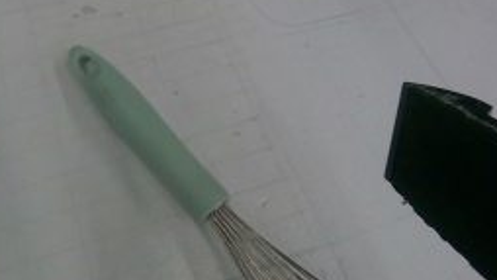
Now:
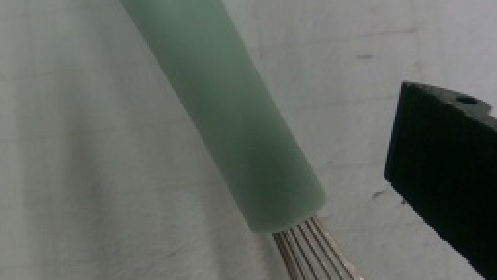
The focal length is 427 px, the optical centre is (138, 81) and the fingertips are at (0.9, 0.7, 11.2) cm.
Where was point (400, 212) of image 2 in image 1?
[278, 211]
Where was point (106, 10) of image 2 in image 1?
[100, 132]
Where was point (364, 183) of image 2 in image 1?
[256, 199]
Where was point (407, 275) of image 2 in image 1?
[293, 247]
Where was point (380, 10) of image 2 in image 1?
[237, 111]
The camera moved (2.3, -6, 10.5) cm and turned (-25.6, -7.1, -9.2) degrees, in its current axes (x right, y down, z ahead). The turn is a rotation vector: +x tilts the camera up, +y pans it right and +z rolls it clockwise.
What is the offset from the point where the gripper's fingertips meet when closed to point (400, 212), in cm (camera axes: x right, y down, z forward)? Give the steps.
In image 1: (278, 211)
Lens distortion: small
Without the rotation = (278, 211) rotated by (25.6, 7.1, 9.2) degrees = (324, 43)
Disparity in y = 43 - 212 = -169 px
Pixels from centre = 43 - 81 = -38 px
Depth = (focal length · move down - pixels from centre · move ahead) / disparity = (427 · (-6) - (-38) · 10.5) / (-169) = (-2562 - (-399)) / (-169) = -2163 / (-169) = 12.8 cm
Right of the camera = (x - centre x) · depth / focal length = (400 - 138) · 12.8 / 427 = 7.9 cm
Down from the camera = (y - centre y) · depth / focal length = (212 - 81) · 12.8 / 427 = 3.9 cm
From the fingertips = (right, down, depth) - fingertips = (7.9, 3.9, 12.8) - (0.9, 0.7, 11.2) = (7.0, 3.2, 1.6) cm
Is that point where the fingertips would close? no
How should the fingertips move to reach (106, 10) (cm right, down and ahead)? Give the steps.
In image 1: (100, 132)
Lens distortion: small
Without the rotation = (100, 132) rotated by (25.6, 7.1, 9.2) degrees = (161, -66)
Disparity in y = -66 - 10 = -76 px
Pixels from centre = -66 - 81 = -147 px
Depth = (focal length · move down - pixels from centre · move ahead) / disparity = (427 · (-6) - (-147) · 10.5) / (-76) = (-2562 - (-1543.5)) / (-76) = -1018.5 / (-76) = 13.4 cm
Right of the camera = (x - centre x) · depth / focal length = (106 - 138) · 13.4 / 427 = -1.0 cm
Down from the camera = (y - centre y) · depth / focal length = (10 - 81) · 13.4 / 427 = -2.2 cm
From the fingertips = (right, down, depth) - fingertips = (-1.0, -2.2, 13.4) - (0.9, 0.7, 11.2) = (-1.9, -2.9, 2.2) cm
Is that point where the fingertips would close? no
